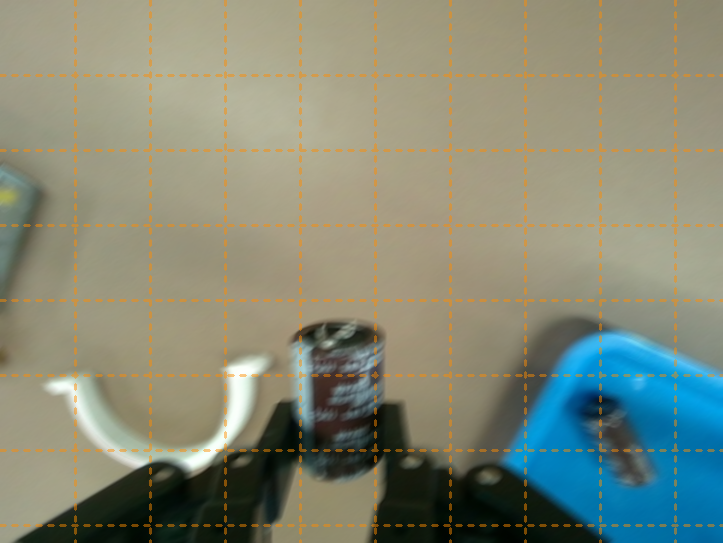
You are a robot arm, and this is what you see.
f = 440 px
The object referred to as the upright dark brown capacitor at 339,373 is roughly 5 cm long.
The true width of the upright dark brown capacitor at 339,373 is 3 cm.
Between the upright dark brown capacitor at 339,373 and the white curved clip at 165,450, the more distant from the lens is the white curved clip.
